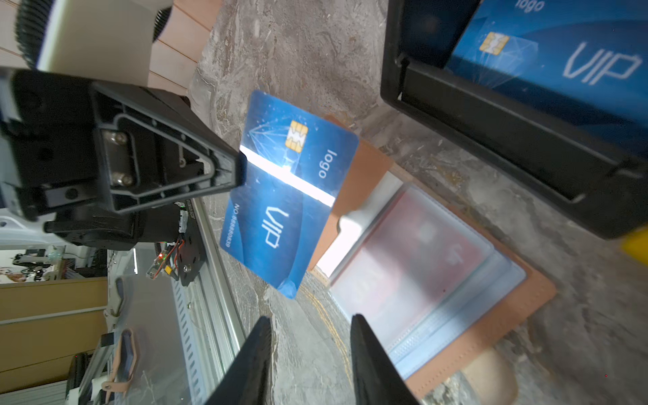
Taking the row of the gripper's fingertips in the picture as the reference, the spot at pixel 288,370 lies below it.
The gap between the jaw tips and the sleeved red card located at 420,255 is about 8.4cm.
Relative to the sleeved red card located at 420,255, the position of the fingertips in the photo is lower.
